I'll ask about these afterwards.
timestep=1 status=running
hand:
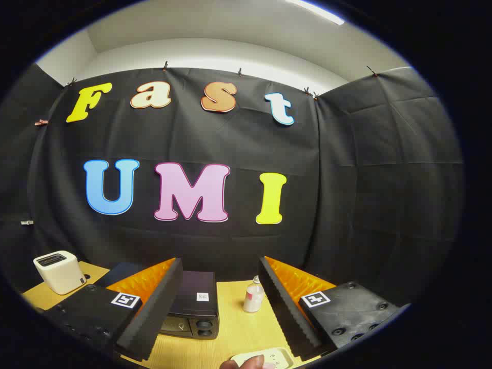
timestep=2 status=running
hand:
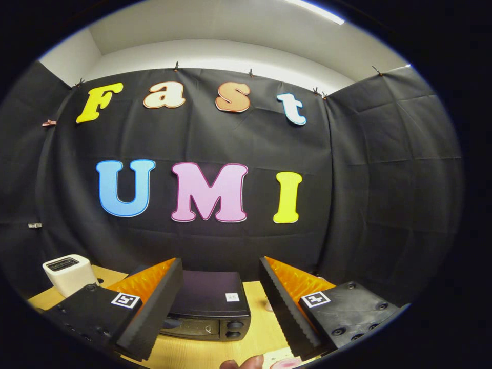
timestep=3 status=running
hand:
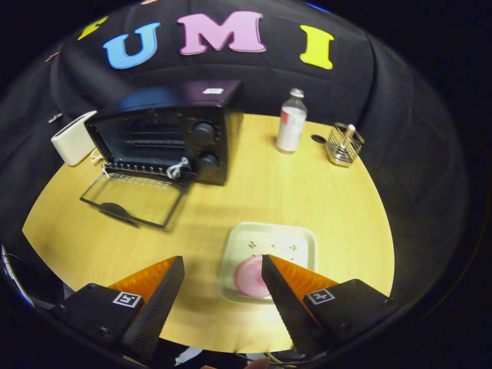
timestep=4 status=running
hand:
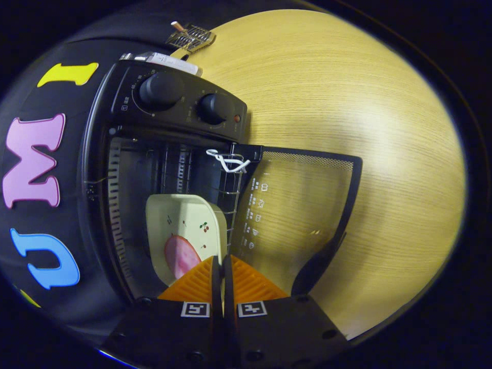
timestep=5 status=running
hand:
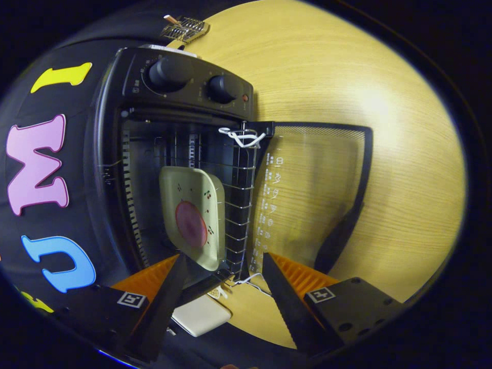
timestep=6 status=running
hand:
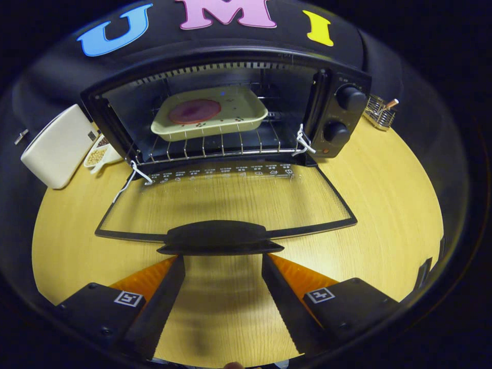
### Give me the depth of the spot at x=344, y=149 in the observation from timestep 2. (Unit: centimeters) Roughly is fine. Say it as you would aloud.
One hundred three centimetres.

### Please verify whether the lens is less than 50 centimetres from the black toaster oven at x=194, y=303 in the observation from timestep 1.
Yes.

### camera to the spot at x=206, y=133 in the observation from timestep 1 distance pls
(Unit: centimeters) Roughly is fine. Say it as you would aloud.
Eighty-four centimetres.

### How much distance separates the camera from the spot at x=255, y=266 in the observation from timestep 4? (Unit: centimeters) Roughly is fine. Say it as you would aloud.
Twenty-four centimetres.

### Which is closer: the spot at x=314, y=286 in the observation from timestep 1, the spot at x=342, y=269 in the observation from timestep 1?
The spot at x=314, y=286 in the observation from timestep 1.

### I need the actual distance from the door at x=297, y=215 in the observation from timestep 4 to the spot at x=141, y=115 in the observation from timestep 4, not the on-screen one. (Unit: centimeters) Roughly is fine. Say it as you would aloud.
Twenty centimetres.

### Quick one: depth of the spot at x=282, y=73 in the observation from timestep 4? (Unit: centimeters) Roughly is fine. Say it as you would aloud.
Nineteen centimetres.

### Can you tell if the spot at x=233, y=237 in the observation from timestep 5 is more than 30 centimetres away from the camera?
No.

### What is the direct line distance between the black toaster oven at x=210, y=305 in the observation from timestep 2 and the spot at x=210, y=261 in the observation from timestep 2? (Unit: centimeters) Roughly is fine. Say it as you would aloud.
Fifty-one centimetres.

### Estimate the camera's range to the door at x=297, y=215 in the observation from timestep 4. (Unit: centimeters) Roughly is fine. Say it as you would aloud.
Twenty centimetres.

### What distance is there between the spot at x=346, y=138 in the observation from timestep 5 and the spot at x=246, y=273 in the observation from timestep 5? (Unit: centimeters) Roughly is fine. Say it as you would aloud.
Thirty centimetres.

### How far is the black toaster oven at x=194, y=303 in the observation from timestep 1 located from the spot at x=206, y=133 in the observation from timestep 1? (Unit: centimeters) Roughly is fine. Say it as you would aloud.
Eighty-four centimetres.

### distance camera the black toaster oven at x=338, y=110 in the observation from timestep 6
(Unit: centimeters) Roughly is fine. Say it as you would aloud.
Seventeen centimetres.

